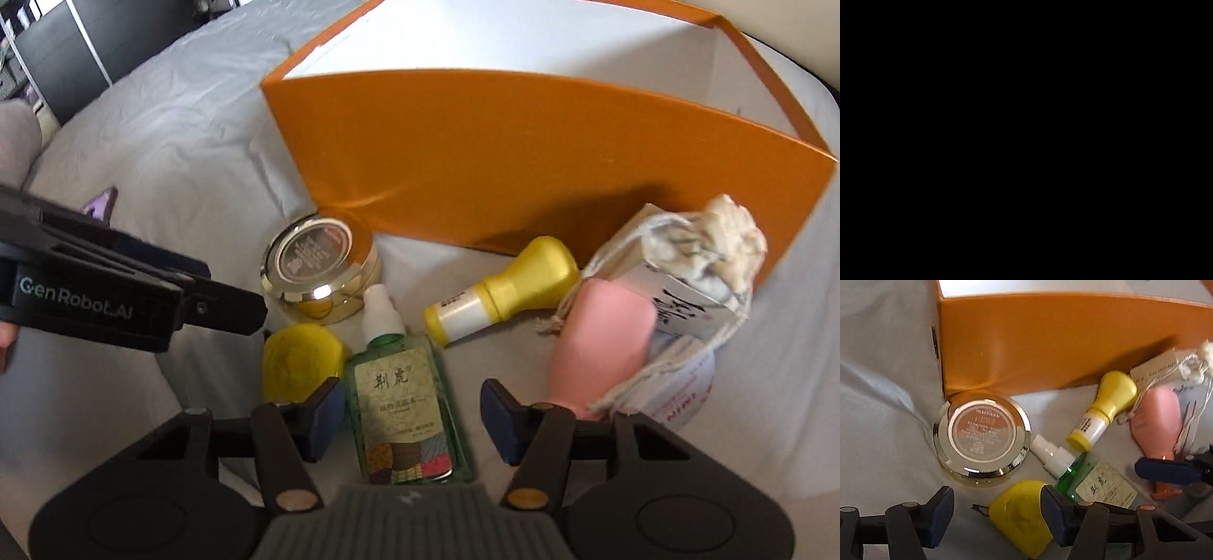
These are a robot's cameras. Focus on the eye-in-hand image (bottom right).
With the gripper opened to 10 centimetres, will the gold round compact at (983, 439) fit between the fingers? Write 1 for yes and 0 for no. 1
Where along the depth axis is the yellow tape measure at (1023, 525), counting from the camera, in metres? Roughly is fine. about 0.19 metres
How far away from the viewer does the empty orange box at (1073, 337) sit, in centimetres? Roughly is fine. about 19 centimetres
